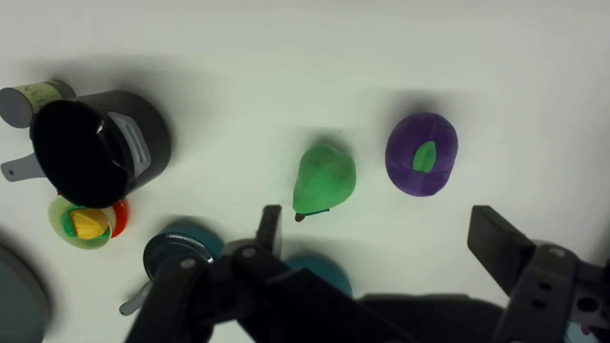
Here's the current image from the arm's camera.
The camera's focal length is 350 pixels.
### Width across the green pear toy located at x=326, y=178, please. Answer in a sentence.
I'd estimate 59 millimetres.

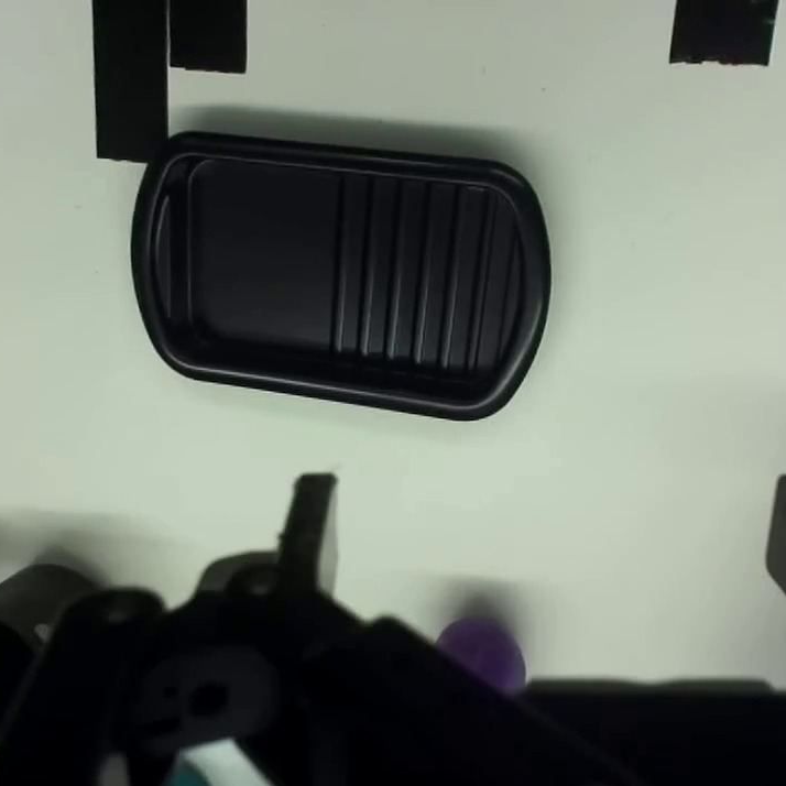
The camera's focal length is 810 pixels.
### Width across the black rectangular tray located at x=264, y=258, please. Answer in a sentence.
I'd estimate 152 millimetres.

